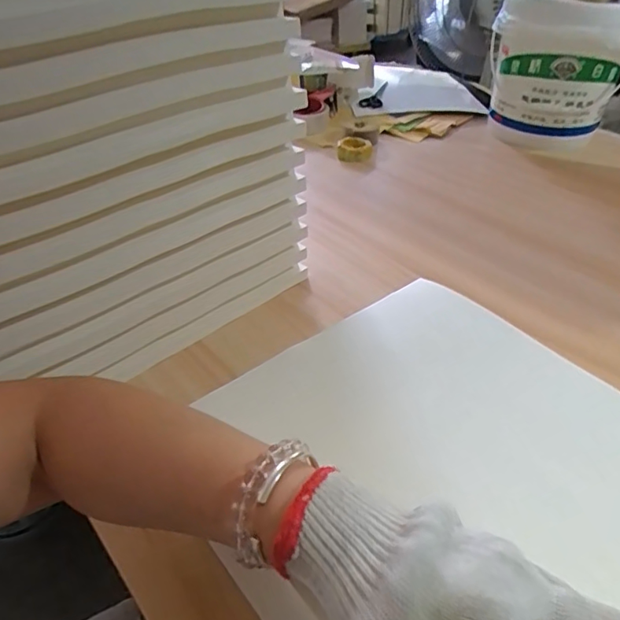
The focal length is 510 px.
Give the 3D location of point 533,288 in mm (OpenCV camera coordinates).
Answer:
(304, -29, 695)

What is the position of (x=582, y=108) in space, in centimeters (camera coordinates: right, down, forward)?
(50.1, -36.9, 94.2)

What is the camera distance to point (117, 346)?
520 millimetres

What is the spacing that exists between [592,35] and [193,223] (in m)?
0.767

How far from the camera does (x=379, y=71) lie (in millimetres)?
1283

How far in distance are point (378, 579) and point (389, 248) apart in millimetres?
598

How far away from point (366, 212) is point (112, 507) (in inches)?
25.98

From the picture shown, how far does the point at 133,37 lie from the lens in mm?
413

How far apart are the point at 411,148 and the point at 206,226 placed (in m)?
0.626

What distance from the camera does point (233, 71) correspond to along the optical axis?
1.585 ft

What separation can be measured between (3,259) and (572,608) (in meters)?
0.428

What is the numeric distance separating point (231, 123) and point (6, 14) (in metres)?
0.201

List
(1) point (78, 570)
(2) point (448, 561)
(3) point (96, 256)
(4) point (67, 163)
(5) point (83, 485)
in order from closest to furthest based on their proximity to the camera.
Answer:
(2) point (448, 561) < (5) point (83, 485) < (4) point (67, 163) < (3) point (96, 256) < (1) point (78, 570)

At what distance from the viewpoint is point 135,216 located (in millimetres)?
469

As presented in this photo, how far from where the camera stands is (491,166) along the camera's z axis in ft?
3.190

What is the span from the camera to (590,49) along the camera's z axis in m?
0.869

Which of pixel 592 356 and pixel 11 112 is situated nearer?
pixel 11 112

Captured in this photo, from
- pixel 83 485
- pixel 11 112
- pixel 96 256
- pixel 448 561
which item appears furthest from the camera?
pixel 96 256

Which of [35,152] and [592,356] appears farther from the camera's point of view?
[592,356]

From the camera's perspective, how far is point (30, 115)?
37.3 cm

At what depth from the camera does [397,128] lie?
3.455 feet

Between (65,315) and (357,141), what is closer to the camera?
(65,315)

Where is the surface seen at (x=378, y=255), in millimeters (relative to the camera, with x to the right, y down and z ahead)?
(101, -80, 754)
